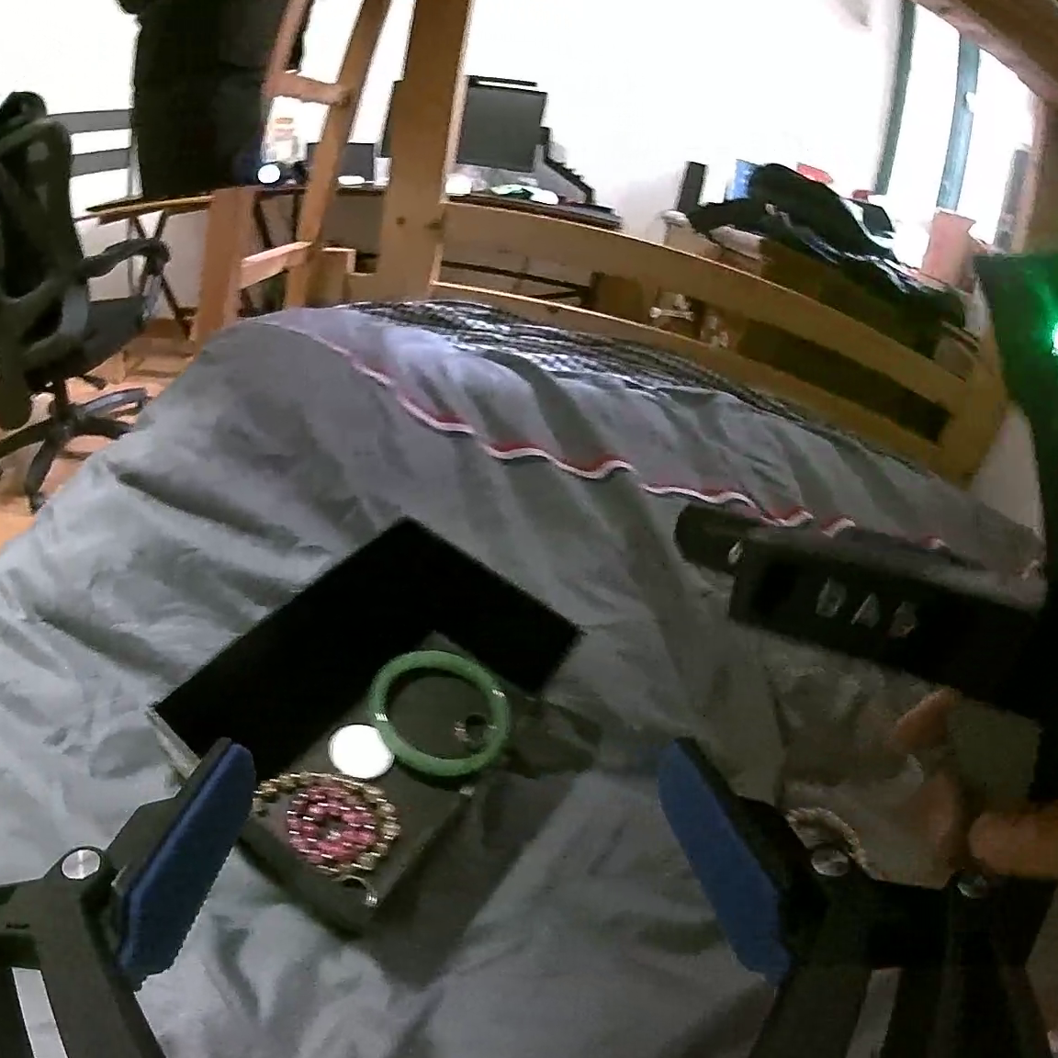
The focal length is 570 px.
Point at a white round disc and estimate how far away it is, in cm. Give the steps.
Pixel: (355, 749)
Edges: (341, 728), (375, 778)
Apparent span = √((375 − 341)² + (778 − 728)²) = 60 px
True span ≈ 3.1 cm
Depth = focal length × true span ÷ apparent span = 570 × 3.1 ÷ 60 = 29.4 cm
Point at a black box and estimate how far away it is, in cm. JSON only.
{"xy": [294, 679], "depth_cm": 27.2}
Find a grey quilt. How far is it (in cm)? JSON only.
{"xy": [555, 1010], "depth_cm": 18.5}
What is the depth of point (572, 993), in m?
0.192
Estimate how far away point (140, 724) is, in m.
0.243
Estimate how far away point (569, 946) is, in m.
0.213
